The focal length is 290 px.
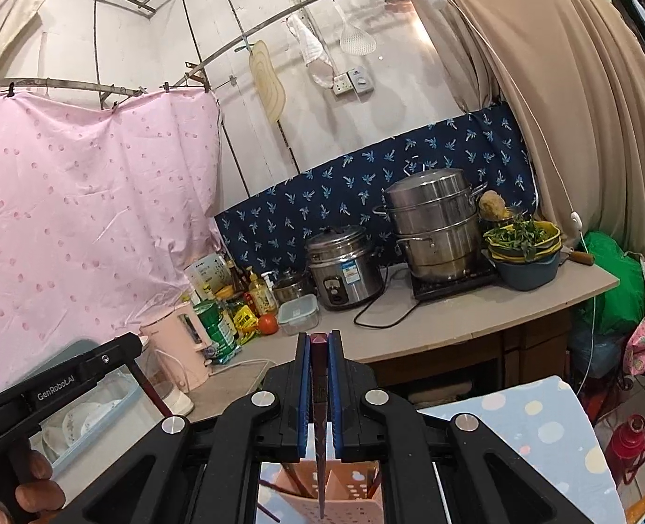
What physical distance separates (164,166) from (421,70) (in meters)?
1.202

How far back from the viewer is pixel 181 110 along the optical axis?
1096 mm

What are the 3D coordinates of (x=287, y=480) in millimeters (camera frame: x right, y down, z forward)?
(-46, 291, 305)

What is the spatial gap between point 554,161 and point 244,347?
1.368m

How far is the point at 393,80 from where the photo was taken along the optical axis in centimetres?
109.2

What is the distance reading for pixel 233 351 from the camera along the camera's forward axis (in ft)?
3.146

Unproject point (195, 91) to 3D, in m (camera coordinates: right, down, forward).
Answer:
(-0.615, -0.838, 1.139)

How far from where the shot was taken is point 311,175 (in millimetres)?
1192

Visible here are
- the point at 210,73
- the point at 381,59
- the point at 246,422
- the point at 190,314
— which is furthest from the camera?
the point at 210,73

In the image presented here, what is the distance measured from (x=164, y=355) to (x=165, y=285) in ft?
1.162

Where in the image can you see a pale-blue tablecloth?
(547, 429)

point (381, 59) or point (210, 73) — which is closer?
point (381, 59)

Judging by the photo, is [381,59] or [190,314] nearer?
[190,314]

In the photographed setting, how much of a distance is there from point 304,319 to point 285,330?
0.082m

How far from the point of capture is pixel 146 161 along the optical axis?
0.991m

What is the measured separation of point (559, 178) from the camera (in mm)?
784

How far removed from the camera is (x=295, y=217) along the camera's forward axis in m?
1.272

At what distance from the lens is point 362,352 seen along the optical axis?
0.733m
